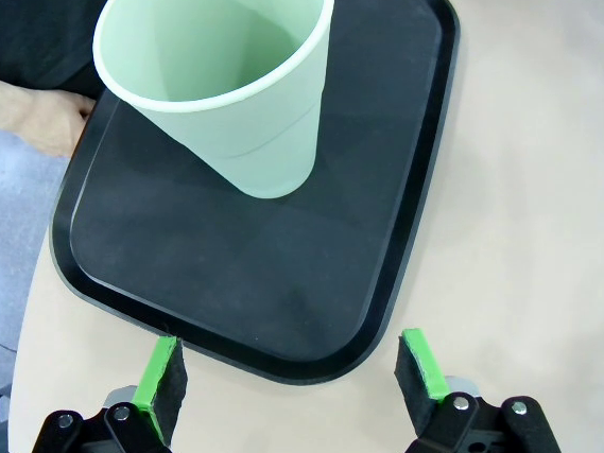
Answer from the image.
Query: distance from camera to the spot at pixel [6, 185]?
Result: 1221 millimeters or so.
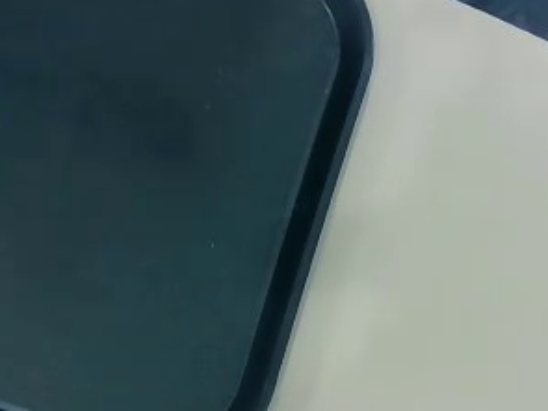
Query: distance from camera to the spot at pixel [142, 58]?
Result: 315 millimeters or so.
